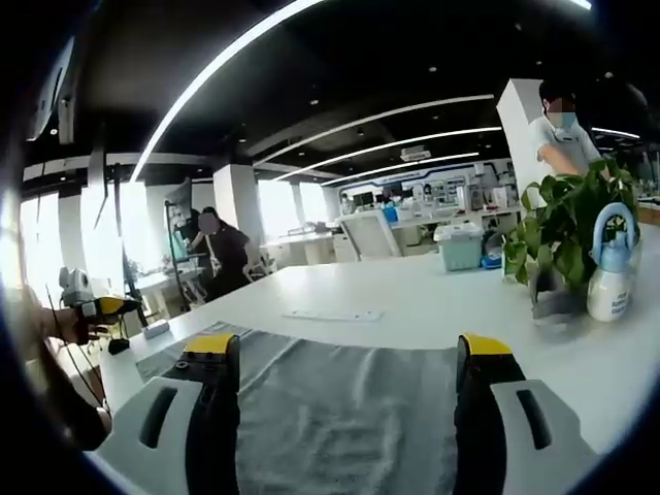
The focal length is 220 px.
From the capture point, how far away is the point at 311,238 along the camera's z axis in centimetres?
333.7

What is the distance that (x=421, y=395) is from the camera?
0.223 metres

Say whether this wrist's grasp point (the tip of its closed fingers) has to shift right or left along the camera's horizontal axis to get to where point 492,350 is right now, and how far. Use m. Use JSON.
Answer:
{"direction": "right", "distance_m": 0.062}

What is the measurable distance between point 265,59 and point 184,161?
2727 millimetres

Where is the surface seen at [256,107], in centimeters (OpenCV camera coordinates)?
(-129.3, -198.0, 265.5)

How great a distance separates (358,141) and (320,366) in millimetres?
5117

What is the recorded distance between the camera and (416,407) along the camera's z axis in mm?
204

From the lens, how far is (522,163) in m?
2.292

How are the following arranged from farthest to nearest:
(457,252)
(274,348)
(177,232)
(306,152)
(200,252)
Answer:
1. (306,152)
2. (200,252)
3. (177,232)
4. (457,252)
5. (274,348)

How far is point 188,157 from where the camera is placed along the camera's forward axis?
10.735 ft

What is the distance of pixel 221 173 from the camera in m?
4.093

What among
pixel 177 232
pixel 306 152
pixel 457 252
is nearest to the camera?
pixel 457 252

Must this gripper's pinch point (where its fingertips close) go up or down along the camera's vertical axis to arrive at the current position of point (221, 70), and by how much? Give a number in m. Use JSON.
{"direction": "up", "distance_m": 2.046}

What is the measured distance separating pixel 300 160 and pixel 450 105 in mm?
3820

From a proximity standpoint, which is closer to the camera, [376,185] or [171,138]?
[171,138]

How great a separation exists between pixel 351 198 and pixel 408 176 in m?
1.764

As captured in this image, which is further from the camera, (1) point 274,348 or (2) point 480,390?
(1) point 274,348

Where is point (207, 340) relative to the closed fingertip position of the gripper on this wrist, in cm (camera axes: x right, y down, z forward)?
(-7.6, -0.7, -4.6)

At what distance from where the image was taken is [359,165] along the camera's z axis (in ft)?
19.412

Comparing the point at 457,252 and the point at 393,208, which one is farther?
the point at 393,208

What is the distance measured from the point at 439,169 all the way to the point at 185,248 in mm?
6095

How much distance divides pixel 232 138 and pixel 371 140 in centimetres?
311.5

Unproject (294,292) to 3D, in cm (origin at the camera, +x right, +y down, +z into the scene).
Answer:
(-18.3, 20.2, 80.4)

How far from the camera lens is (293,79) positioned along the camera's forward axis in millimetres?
2241

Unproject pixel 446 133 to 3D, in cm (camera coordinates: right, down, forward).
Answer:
(248.3, -254.6, 436.9)

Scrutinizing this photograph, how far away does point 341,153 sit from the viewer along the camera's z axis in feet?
17.176

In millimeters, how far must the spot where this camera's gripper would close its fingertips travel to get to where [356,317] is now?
411
